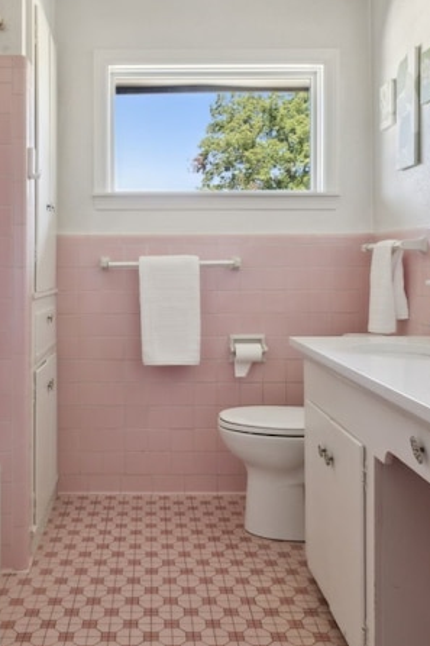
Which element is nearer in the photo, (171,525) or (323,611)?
(323,611)

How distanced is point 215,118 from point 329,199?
653mm

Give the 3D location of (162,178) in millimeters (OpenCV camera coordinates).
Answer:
(-250, -679, 2993)

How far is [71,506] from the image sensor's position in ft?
9.20

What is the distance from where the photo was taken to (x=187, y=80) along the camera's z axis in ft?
9.74

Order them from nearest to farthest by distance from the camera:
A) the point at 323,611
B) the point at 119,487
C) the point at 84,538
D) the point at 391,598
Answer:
the point at 391,598 < the point at 323,611 < the point at 84,538 < the point at 119,487

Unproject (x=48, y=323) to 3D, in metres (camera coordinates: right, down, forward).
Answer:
(-0.68, 0.00, 2.60)

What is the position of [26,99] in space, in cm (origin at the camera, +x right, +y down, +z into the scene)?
(-64, -76, 210)

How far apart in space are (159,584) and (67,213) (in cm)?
158

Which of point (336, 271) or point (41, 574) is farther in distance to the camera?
point (336, 271)

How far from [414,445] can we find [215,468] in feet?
5.79

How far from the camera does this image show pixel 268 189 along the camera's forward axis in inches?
120

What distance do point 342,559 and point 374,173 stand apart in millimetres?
1803

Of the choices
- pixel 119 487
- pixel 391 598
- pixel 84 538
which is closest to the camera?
pixel 391 598

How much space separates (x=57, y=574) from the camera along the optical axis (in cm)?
221

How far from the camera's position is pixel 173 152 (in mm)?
3008

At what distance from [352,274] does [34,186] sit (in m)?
1.48

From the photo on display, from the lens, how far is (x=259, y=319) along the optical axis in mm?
2963

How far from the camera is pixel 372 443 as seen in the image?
1.55 m

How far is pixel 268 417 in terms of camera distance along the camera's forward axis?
2568 mm

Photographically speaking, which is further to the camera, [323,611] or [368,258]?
[368,258]

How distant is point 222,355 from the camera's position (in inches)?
116

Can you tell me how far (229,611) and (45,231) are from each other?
1.50 meters
